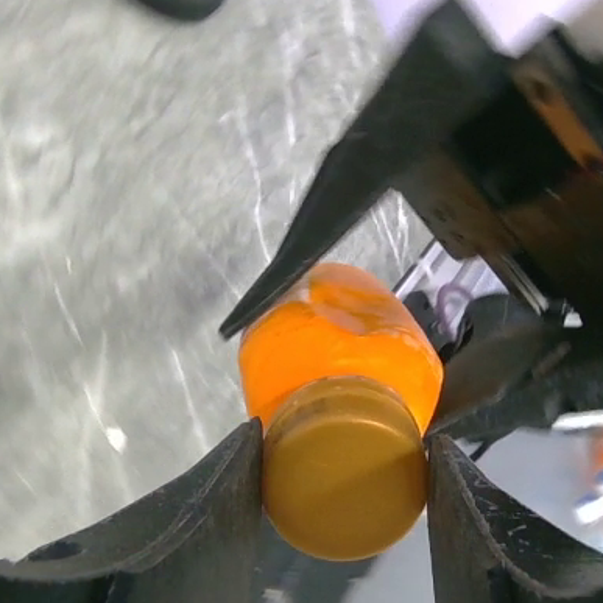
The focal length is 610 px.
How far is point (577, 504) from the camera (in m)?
0.705
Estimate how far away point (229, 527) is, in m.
0.107
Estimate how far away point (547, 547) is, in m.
0.079
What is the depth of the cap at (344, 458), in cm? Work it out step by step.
Actual size ≈ 4.3 cm
Edges: (344, 377), (344, 560)
Size in pixels = 560 − 377 = 183 px
Distance from the camera = focal length × actual size ÷ size in pixels = 610 × 4.3 ÷ 183 = 14.3 cm
